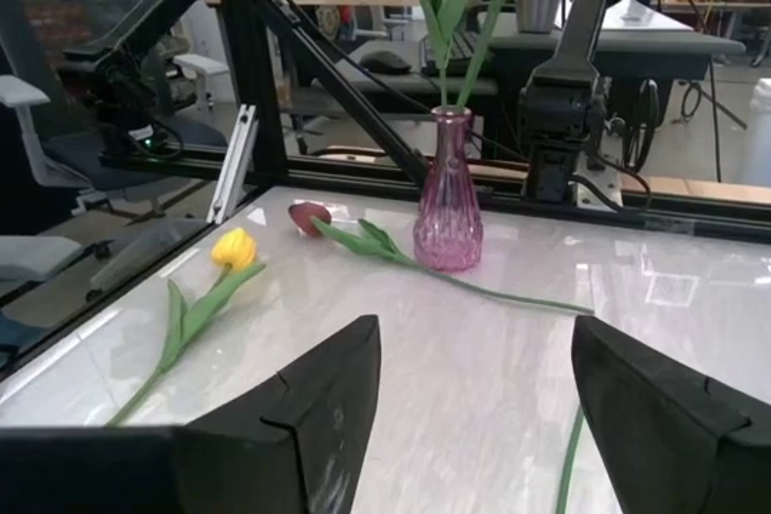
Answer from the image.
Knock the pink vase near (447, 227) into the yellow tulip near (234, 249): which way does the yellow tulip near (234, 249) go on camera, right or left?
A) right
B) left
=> B
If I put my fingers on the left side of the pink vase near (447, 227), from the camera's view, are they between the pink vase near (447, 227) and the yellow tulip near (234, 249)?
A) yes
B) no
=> A
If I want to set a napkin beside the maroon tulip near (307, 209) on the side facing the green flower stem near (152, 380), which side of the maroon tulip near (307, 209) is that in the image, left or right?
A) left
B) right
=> A
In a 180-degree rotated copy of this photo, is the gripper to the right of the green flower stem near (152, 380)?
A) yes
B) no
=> B
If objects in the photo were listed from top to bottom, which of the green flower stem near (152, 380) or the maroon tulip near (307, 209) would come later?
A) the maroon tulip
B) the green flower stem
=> B
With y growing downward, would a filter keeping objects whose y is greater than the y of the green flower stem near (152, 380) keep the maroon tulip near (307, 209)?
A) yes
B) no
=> B
